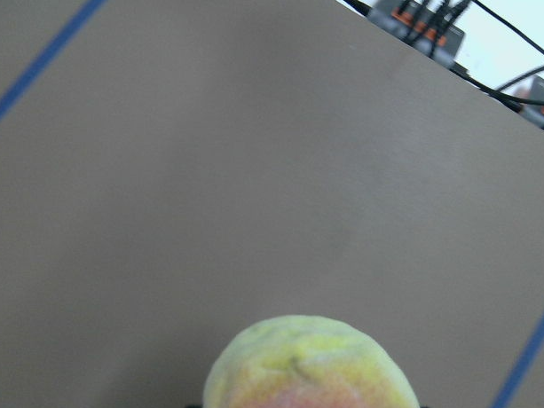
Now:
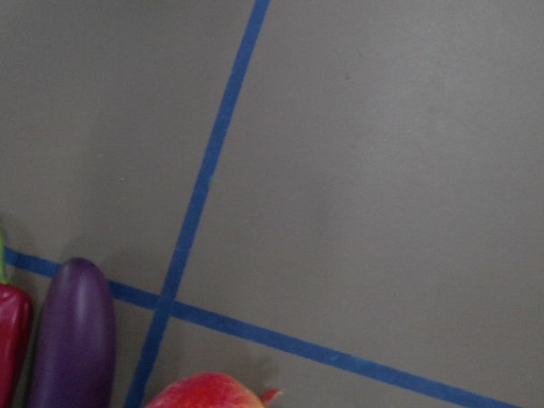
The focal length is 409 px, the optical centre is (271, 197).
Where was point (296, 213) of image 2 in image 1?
out of view
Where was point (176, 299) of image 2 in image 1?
out of view
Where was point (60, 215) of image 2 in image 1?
out of view
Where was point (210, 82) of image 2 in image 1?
out of view
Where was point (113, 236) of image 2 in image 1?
out of view
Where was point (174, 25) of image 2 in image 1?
out of view
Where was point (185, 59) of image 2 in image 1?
out of view
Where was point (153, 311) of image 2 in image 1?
out of view
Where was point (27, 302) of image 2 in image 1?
out of view
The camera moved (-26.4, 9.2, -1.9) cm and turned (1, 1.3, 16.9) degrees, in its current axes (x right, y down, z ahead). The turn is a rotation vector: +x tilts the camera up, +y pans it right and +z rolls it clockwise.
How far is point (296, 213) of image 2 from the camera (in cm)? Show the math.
Same point in image 1: out of view, so can't triangulate
Estimated depth ≈ 26.9 cm
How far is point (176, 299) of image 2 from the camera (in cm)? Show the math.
Same point in image 1: out of view, so can't triangulate
Estimated depth ≈ 25.5 cm
